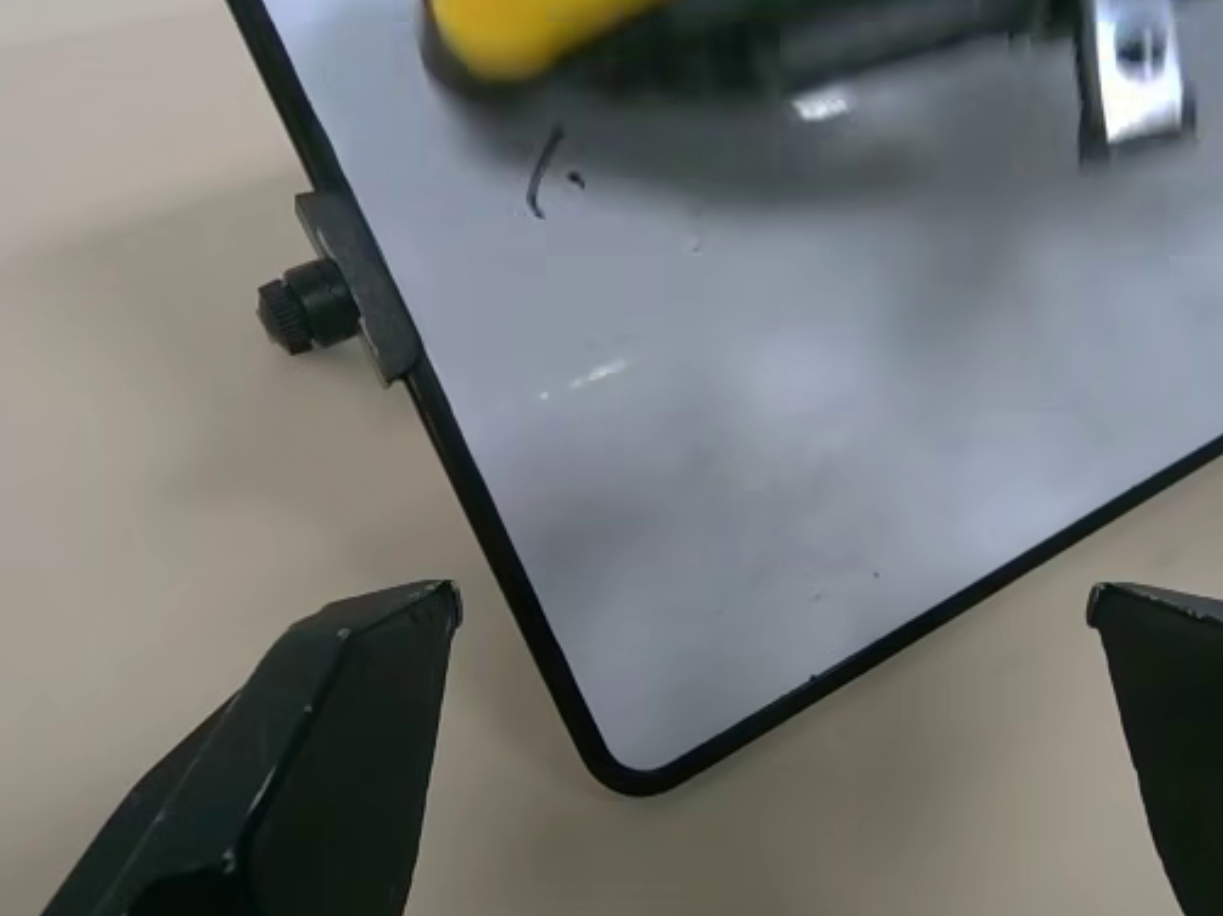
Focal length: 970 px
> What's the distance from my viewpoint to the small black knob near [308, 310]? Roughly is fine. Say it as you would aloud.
fifteen centimetres
